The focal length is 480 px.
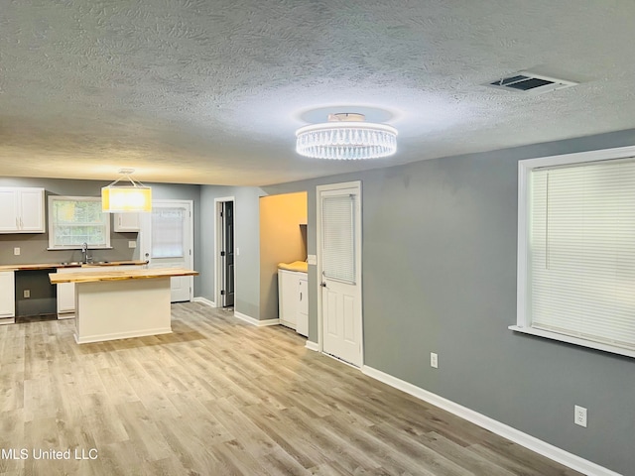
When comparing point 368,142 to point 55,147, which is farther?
point 55,147

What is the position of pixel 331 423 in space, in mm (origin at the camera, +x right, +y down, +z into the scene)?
(114, 1475, 3844)

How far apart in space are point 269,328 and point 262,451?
3.78 metres

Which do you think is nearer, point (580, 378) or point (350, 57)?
point (350, 57)

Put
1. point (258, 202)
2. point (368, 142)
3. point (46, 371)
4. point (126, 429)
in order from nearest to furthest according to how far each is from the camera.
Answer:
1. point (368, 142)
2. point (126, 429)
3. point (46, 371)
4. point (258, 202)

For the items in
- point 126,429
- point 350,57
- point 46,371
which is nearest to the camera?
point 350,57

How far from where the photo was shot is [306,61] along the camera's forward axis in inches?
63.4

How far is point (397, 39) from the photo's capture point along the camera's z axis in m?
1.42

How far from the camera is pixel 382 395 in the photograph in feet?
14.6

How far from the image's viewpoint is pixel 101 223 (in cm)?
851

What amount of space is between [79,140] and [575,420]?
3.69 metres

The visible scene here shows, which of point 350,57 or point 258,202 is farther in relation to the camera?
point 258,202

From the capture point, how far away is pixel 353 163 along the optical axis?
4422 mm

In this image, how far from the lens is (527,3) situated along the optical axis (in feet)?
3.92

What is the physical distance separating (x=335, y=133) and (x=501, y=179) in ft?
5.77

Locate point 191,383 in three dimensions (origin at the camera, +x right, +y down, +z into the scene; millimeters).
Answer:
(-1239, 1434, 4785)

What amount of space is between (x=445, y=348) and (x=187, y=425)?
2.20m

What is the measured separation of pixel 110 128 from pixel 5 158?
183cm

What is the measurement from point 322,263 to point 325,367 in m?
1.22

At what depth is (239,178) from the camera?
5965 mm

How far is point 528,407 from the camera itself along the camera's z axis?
11.3 ft

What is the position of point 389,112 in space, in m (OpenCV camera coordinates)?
(0.35, -0.62, 2.38)

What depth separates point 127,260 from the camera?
8758 millimetres
